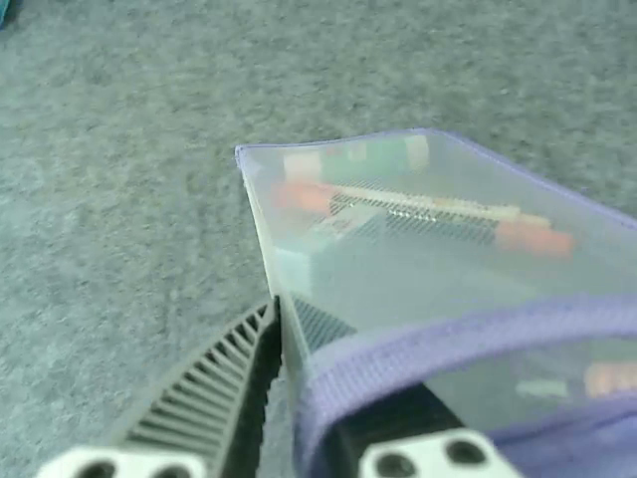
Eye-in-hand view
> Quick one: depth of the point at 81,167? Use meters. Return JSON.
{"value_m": 0.290}
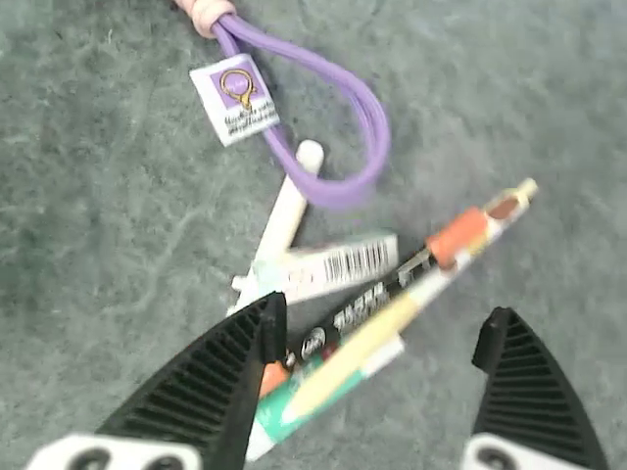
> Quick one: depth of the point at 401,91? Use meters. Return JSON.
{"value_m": 0.193}
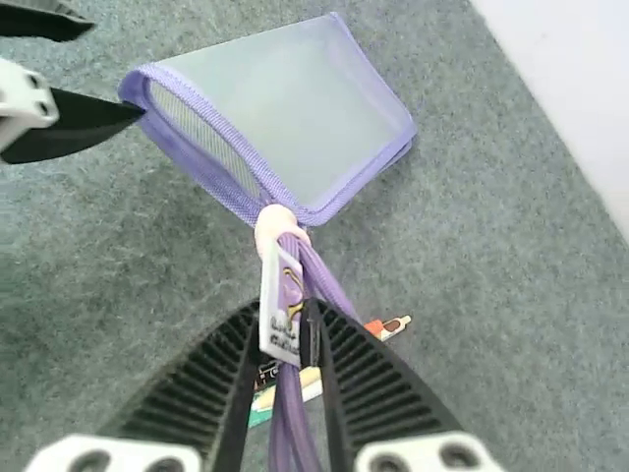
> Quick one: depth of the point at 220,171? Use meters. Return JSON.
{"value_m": 0.226}
